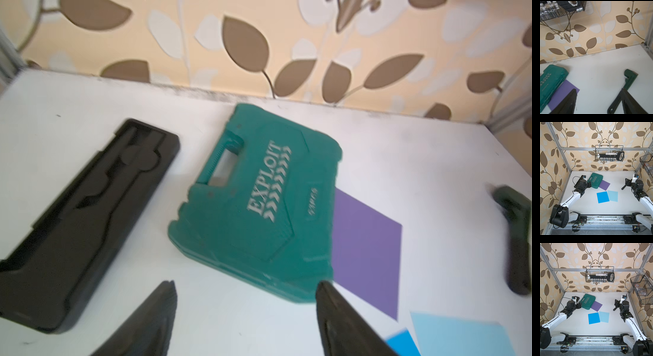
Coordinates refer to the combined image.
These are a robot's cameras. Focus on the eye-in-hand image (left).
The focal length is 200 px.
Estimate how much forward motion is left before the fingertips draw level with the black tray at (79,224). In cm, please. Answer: 11.4 cm in the pointing direction.
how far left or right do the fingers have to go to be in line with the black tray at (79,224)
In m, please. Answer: For the black tray at (79,224): 0.185 m left.
